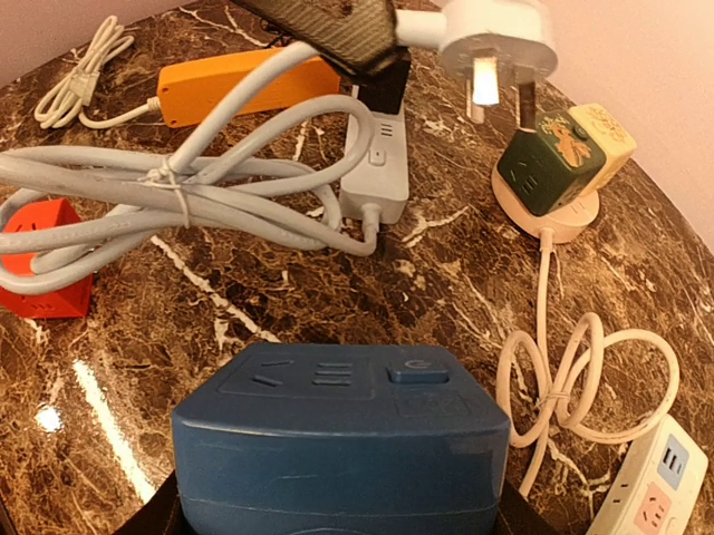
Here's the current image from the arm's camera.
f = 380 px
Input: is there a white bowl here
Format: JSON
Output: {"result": false}
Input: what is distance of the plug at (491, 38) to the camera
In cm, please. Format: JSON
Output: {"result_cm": 8}
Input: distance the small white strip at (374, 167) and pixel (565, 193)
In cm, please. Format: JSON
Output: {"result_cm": 14}
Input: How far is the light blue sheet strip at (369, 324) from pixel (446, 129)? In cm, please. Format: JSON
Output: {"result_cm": null}
